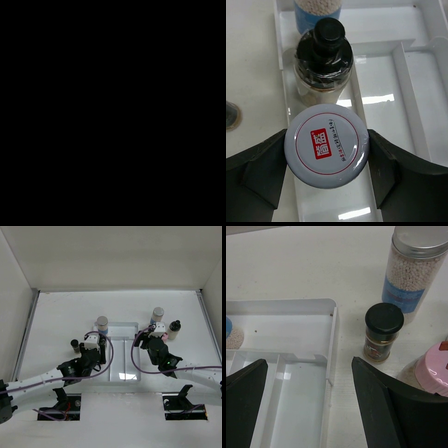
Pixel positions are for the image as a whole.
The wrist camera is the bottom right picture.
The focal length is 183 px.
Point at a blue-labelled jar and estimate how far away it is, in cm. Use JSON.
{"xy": [419, 267], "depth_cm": 19.4}
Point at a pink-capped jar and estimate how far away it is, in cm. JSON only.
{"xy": [444, 370], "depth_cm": 16.0}
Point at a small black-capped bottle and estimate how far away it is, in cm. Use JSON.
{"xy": [382, 335], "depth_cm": 19.5}
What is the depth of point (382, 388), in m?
0.084
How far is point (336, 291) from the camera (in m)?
0.360
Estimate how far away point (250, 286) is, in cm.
41.8
